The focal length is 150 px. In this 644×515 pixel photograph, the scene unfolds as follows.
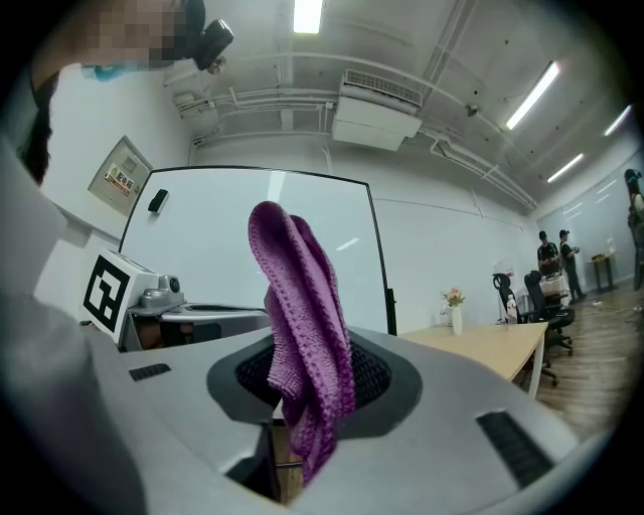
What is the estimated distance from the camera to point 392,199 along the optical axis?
5.260 feet

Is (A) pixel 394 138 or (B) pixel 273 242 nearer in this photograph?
(B) pixel 273 242

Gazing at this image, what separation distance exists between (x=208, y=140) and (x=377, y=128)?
2.10 metres

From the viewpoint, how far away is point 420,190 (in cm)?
170.2

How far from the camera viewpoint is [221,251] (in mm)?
503

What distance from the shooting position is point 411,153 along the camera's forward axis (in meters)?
1.93

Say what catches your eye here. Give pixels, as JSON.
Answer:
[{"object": "purple cloth", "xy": [303, 312]}]

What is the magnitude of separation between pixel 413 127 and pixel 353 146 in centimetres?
81.5

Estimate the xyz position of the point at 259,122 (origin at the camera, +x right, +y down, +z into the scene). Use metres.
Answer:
(-0.754, -1.659, 1.492)

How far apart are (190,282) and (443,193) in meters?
2.77

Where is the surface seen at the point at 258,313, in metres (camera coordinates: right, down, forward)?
(-0.067, 0.066, 0.154)

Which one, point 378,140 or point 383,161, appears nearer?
point 378,140

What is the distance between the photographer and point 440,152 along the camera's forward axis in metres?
1.49

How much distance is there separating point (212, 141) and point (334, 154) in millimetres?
1660

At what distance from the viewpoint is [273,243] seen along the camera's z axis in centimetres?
8.3

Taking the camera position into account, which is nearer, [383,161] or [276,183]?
[276,183]

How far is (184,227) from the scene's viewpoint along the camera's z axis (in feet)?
1.57

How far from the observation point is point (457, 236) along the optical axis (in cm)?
155.6
